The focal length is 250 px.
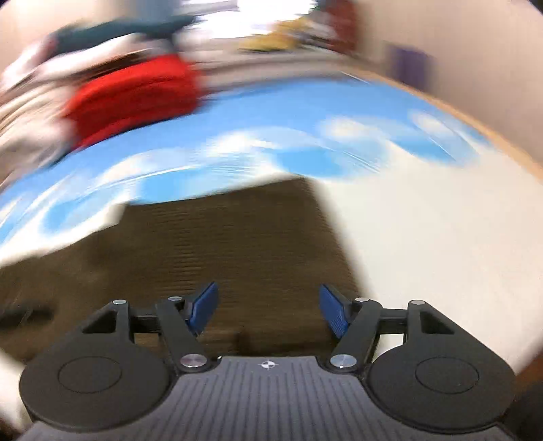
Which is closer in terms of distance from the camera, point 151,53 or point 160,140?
point 160,140

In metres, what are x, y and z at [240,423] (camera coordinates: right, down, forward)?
(-0.006, 0.037, 0.038)

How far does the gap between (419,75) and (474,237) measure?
120.3 cm

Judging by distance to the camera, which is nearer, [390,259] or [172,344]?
[172,344]

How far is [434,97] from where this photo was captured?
100.7 centimetres

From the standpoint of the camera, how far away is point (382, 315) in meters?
0.084

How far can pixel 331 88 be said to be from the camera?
3.268 ft

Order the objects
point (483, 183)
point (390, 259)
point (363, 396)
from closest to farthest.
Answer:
1. point (363, 396)
2. point (390, 259)
3. point (483, 183)

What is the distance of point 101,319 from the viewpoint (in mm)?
73

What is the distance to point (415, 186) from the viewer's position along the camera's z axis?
418 mm

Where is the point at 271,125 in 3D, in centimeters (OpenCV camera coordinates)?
(0.3, -29.5, 69.3)

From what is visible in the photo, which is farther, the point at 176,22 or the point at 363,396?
the point at 176,22

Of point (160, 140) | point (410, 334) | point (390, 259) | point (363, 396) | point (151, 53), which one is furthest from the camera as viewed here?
point (151, 53)

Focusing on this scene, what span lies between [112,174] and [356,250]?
25.06 inches

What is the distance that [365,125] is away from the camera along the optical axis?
64.6cm

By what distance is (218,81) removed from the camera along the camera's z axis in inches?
48.23

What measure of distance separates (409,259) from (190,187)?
0.408m

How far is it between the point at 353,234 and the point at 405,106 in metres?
0.722

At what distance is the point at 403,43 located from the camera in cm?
104.6

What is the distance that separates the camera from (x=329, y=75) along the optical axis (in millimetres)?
1248

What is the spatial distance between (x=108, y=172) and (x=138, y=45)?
0.664 metres

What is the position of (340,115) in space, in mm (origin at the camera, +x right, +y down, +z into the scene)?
(217, -348, 716)

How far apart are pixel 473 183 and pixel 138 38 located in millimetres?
1277
